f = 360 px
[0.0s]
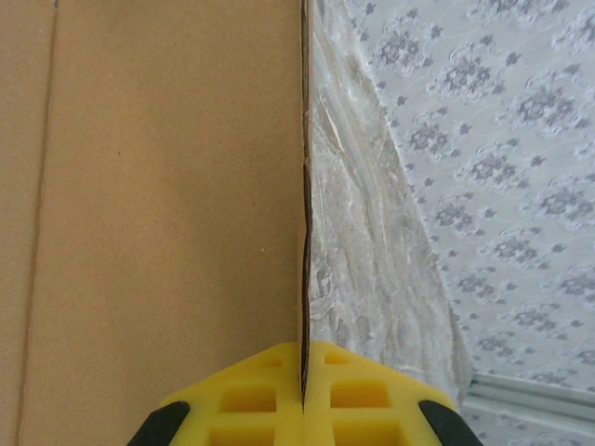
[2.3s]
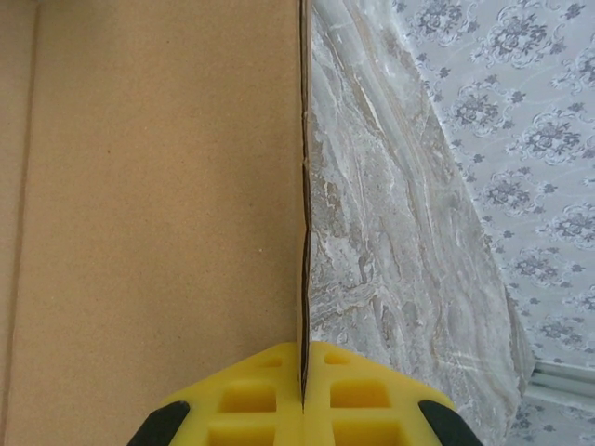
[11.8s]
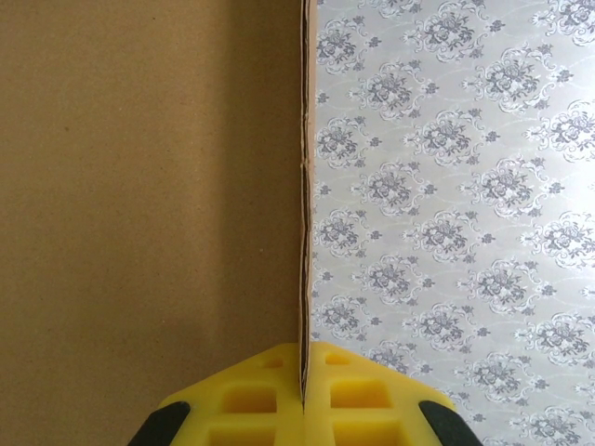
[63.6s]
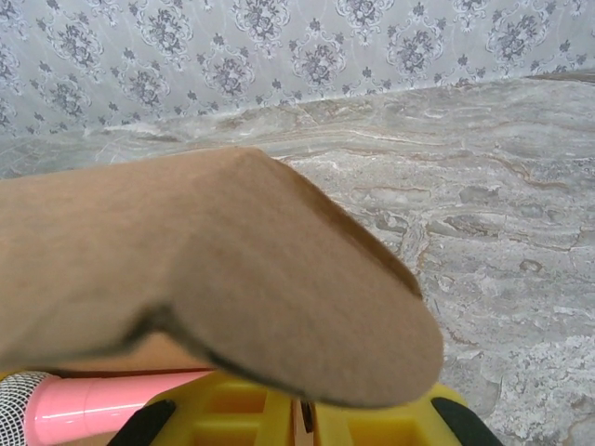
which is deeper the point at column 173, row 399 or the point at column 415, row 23 point at column 415, row 23
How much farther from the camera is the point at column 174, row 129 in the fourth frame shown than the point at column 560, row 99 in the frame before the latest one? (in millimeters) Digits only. 83
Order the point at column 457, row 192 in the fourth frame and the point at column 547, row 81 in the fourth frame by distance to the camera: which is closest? point at column 457, row 192 in the fourth frame
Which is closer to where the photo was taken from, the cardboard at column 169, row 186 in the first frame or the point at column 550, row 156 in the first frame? cardboard at column 169, row 186 in the first frame
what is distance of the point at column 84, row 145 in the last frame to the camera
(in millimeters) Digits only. 472
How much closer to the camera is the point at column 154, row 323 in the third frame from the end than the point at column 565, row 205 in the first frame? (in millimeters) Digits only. 260
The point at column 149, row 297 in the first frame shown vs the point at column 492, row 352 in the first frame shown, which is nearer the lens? point at column 149, row 297 in the first frame shown
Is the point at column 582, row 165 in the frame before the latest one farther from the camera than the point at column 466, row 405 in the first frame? no
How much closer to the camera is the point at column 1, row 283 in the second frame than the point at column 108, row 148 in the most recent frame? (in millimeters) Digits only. 275
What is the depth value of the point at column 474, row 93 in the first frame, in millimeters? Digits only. 413
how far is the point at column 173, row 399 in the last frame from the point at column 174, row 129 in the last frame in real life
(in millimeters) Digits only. 446
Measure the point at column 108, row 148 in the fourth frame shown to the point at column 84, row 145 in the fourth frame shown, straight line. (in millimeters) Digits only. 42
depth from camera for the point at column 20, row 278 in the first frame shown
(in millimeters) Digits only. 188
